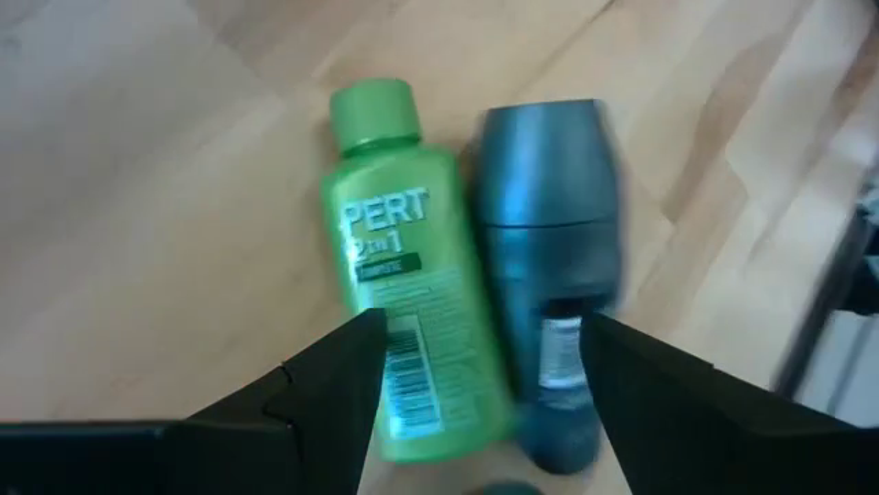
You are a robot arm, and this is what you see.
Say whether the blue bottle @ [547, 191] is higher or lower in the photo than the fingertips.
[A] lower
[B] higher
[B] higher

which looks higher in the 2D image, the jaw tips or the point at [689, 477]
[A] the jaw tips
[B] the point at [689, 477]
[A] the jaw tips

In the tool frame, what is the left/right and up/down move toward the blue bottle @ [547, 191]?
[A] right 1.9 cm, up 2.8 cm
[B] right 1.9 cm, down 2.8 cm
[A] right 1.9 cm, up 2.8 cm

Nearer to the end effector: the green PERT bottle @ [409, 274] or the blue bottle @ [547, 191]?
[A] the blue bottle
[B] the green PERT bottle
[B] the green PERT bottle

